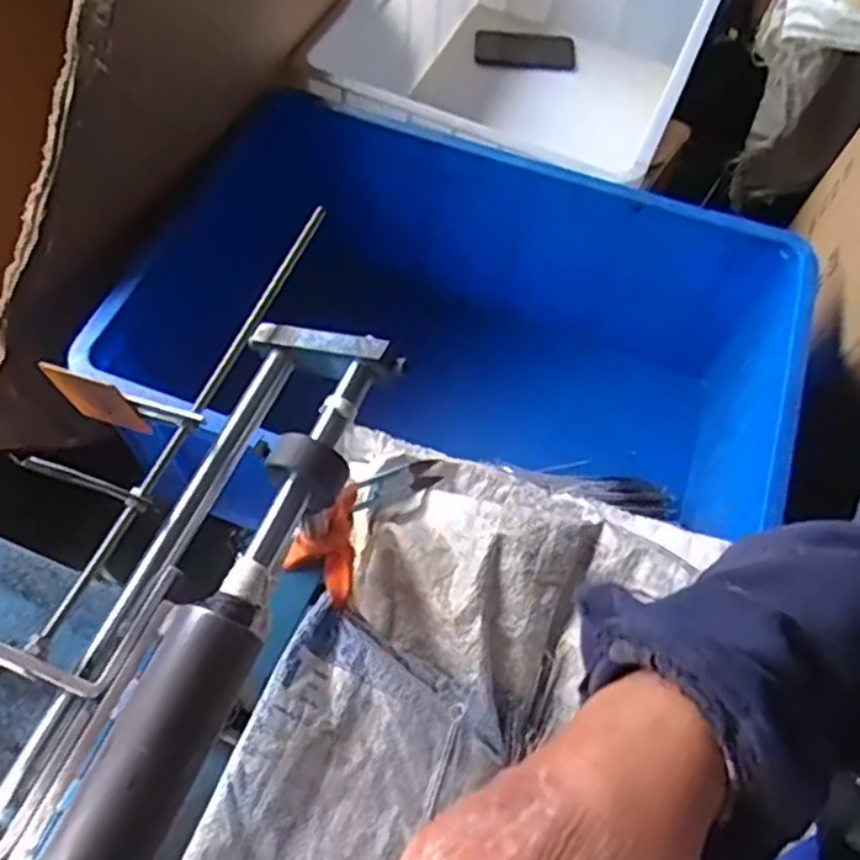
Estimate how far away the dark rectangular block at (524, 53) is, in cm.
127.8
